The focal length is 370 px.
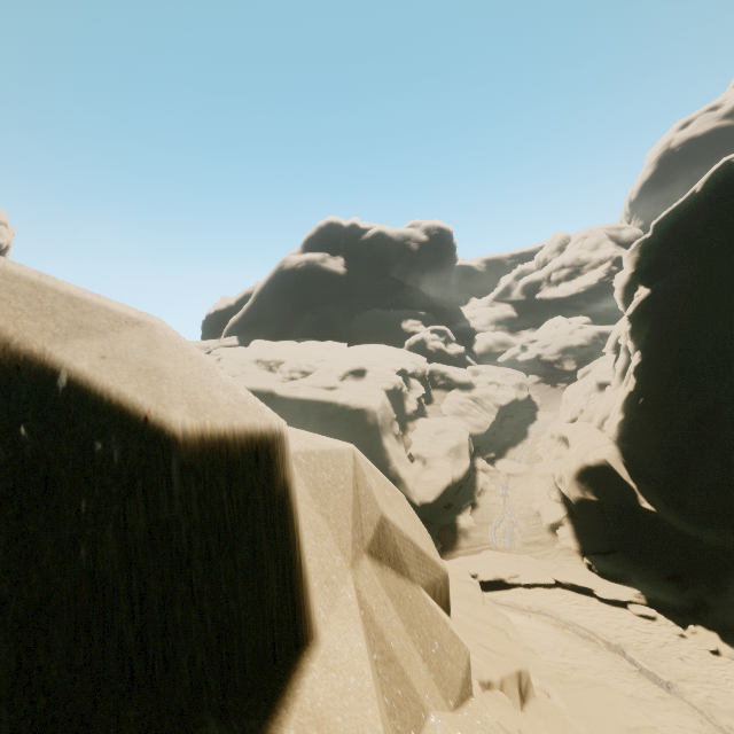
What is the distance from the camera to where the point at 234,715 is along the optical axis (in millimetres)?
625

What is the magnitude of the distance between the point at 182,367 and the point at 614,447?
86.1 ft

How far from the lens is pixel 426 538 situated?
7.47 ft

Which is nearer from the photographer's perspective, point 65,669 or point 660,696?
point 65,669

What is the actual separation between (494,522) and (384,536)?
27.0 m

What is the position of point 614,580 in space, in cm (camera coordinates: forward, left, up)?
(1856, -1250, -1082)

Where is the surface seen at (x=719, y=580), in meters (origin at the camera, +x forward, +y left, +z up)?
(16.12, -15.50, -9.40)

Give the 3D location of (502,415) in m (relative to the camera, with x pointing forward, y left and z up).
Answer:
(40.38, -14.95, -5.36)

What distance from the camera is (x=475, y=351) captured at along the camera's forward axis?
7250 cm

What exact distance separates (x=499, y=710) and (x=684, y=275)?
2054 centimetres

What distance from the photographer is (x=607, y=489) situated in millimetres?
20516

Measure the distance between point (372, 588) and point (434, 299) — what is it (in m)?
75.8

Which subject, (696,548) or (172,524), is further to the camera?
(696,548)

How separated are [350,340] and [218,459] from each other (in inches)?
2403

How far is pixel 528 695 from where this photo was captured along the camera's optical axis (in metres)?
9.08

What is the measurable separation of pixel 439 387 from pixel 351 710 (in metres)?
42.8

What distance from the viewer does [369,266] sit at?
7606cm

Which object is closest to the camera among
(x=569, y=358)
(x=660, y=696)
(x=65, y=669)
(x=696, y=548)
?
(x=65, y=669)

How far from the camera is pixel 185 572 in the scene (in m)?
0.61

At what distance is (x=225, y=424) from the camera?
709 millimetres

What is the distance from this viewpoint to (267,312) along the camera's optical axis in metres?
70.3

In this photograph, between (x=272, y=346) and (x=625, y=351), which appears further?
(x=272, y=346)

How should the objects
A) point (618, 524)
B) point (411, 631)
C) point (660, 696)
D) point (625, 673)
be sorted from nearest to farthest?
1. point (411, 631)
2. point (660, 696)
3. point (625, 673)
4. point (618, 524)
